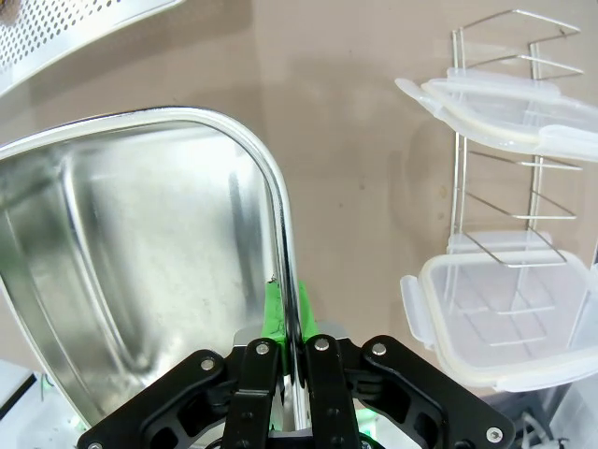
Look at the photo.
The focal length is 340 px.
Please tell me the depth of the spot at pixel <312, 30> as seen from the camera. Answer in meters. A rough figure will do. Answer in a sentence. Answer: The camera is separated from the spot at pixel <312, 30> by 0.26 m.
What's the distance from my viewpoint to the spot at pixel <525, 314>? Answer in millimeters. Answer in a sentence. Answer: The camera sees the spot at pixel <525, 314> at a depth of 338 mm.
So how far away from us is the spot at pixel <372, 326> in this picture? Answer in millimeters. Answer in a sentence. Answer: The spot at pixel <372, 326> appears at a camera distance of 360 mm.
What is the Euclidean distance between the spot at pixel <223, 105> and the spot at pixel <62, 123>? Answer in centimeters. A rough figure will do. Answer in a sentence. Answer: Measured point to point, the spot at pixel <223, 105> and the spot at pixel <62, 123> are 20 cm apart.
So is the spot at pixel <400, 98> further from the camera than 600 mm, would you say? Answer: No
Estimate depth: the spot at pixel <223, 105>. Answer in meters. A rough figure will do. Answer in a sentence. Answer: Looking through the camera, the spot at pixel <223, 105> is about 0.29 m away.
